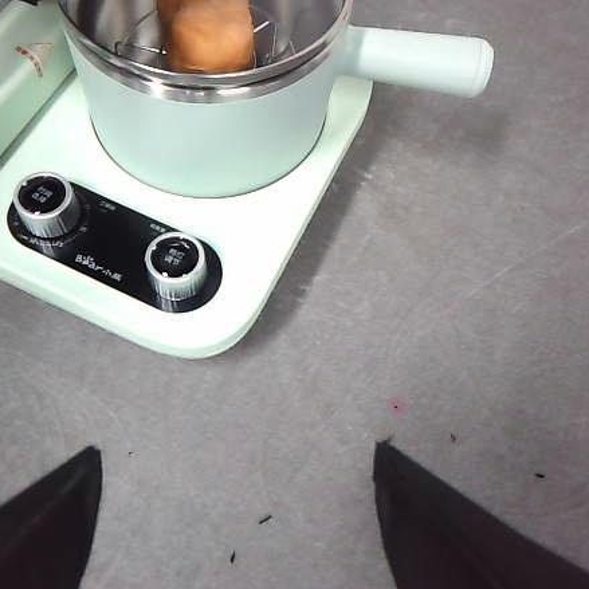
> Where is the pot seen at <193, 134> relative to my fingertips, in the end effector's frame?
22 millimetres to the left; 48 millimetres up; 226 millimetres forward
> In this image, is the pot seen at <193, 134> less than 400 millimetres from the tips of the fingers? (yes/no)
Yes
